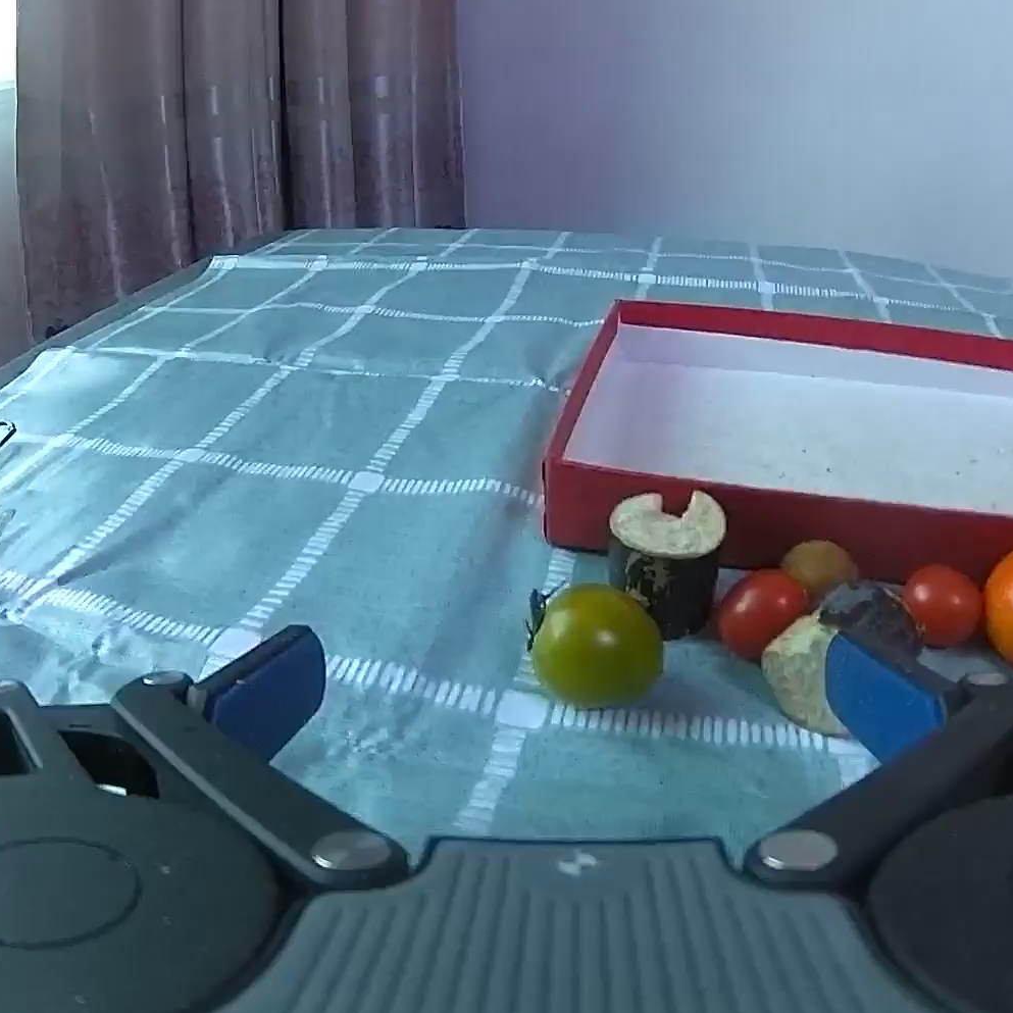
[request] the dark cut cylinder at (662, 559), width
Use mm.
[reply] Somewhere near 33 mm.
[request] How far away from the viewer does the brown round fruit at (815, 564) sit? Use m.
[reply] Depth: 0.227 m.
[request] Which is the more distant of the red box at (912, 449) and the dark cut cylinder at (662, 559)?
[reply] The red box sits farther back.
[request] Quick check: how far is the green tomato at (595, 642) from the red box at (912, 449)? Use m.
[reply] 0.214 m
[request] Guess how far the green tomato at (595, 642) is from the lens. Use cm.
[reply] It's roughly 18.9 cm from the lens.
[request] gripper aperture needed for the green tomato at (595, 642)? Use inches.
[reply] Around 1.4 in across.
